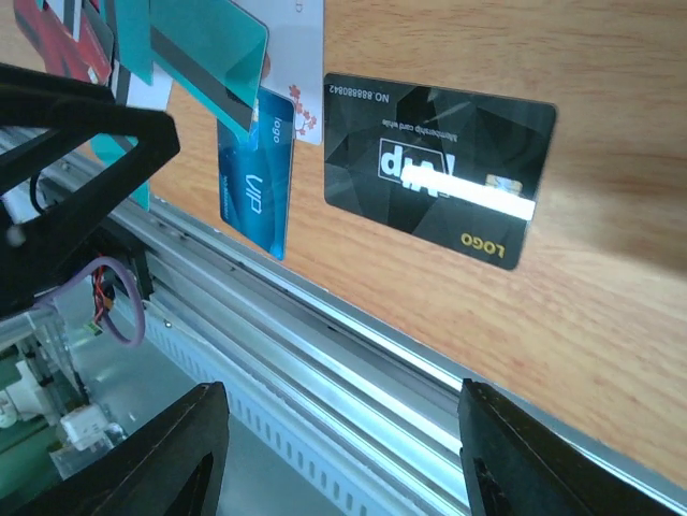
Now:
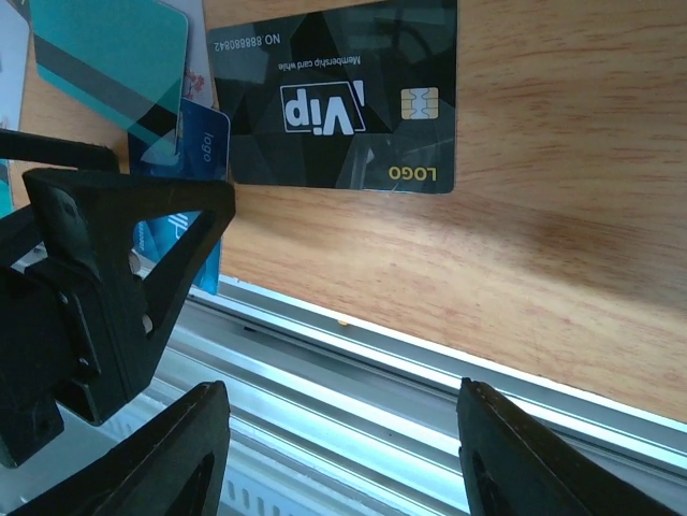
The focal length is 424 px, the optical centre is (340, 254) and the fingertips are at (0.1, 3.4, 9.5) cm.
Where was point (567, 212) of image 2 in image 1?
[649, 303]
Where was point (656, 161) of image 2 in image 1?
out of view
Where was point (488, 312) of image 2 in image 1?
[556, 372]
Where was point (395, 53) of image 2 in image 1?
[490, 142]
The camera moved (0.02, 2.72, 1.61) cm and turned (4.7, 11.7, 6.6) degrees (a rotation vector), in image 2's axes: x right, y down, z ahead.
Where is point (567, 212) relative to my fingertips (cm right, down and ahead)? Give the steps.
Same point in image 1: (649, 303)
Lens distortion: small
With the camera's turn undone = (649, 303) rotated by (-4.7, -11.7, -6.6) degrees = (539, 303)
Parallax in y = 303 - 212 = 91 px
Pixels from centre = 303 - 254 = 49 px
Depth = (focal length * move down - pixels from centre * move ahead) / parallax = (424 * 2.72 - 49 * 1.61) / 91 = (1153.28 - 78.89) / 91 = 1074.39 / 91 = 11.8 cm
Right of the camera = (x - centre x) * depth / focal length = (567 - 340) * 11.8 / 424 = 6.3 cm
Down from the camera = (y - centre y) * depth / focal length = (212 - 254) * 11.8 / 424 = -1.2 cm
From the fingertips = (right, down, depth) - fingertips = (6.3, -1.2, 11.8) - (0.1, 3.4, 9.5) = (6.2, -4.6, 2.3) cm
Between the fingers? no
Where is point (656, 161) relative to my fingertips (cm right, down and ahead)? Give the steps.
Same point in image 1: out of view, so can't triangulate
Estimated depth ≈ 10.2 cm
Right of the camera = (x - centre x) * depth / focal length = (656 - 340) * 10.2 / 424 = 7.6 cm
Down from the camera = (y - centre y) * depth / focal length = (161 - 254) * 10.2 / 424 = -2.2 cm
From the fingertips = (right, down, depth) - fingertips = (7.6, -2.2, 10.2) - (0.1, 3.4, 9.5) = (7.5, -5.6, 0.7) cm
Between the fingers? no
